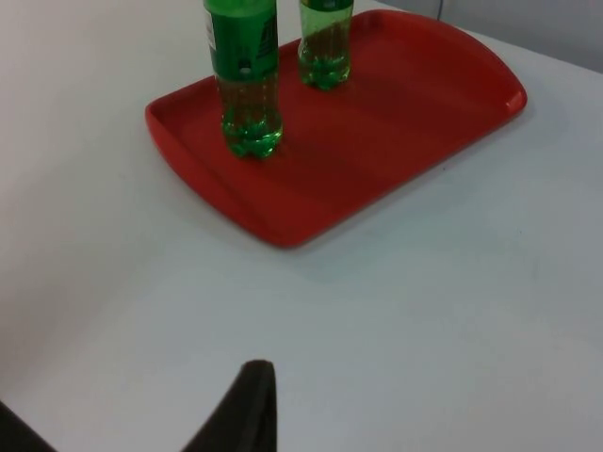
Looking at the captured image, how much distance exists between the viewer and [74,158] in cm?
59.3

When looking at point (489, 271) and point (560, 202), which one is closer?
point (489, 271)

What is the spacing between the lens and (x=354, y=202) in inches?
21.27

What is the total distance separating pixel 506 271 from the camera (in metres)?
0.49

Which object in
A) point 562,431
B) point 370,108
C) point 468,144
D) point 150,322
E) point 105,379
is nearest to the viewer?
point 562,431

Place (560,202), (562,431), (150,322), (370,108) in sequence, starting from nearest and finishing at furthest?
(562,431), (150,322), (560,202), (370,108)

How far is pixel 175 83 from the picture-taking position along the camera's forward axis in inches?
26.64

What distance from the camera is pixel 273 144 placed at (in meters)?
0.58

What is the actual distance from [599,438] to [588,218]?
0.21 m

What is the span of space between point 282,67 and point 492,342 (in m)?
0.41

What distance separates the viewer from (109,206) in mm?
548

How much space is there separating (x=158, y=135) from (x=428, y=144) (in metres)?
0.28

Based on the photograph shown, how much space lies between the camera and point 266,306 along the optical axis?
18.51 inches

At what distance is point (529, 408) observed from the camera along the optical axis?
41.1cm

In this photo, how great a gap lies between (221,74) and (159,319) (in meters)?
0.22

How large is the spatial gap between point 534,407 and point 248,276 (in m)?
0.24

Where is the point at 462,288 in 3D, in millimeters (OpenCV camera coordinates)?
(135, 39, 479)

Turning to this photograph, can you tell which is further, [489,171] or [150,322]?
[489,171]

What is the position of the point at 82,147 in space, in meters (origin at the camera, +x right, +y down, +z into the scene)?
(-0.228, -0.099, 0.605)

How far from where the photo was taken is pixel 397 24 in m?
0.72

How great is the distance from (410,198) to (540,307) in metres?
0.15

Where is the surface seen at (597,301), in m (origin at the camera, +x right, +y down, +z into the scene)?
(0.241, 0.048, 0.469)

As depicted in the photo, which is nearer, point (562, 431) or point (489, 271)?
point (562, 431)
